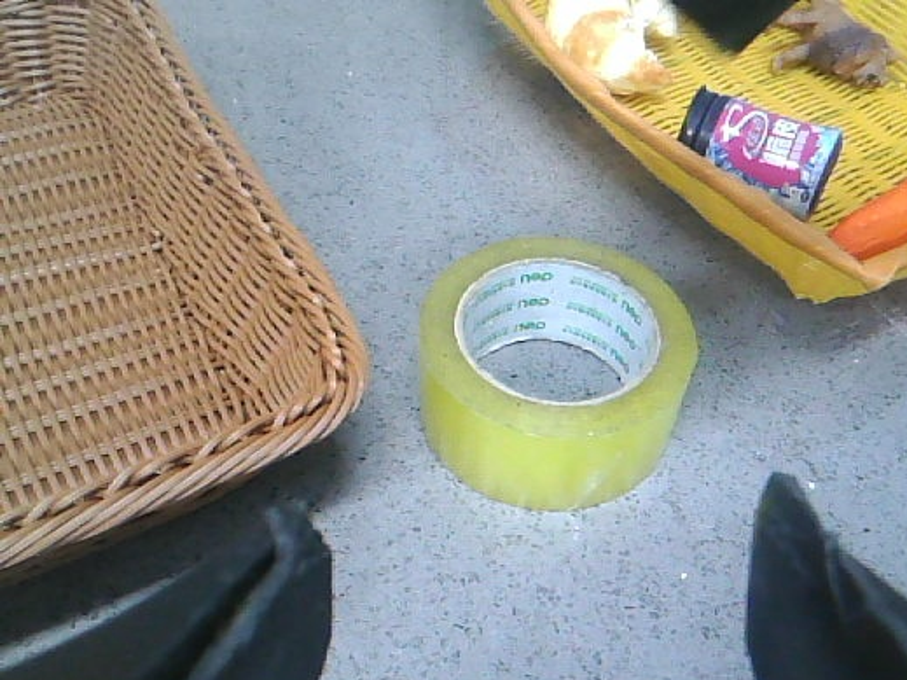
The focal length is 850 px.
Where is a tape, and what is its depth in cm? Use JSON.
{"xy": [530, 453], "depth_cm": 31.1}
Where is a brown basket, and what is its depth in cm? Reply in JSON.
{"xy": [180, 341], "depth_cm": 35.6}
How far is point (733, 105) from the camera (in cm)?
44.5
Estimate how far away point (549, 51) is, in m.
0.454
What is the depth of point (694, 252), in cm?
45.2
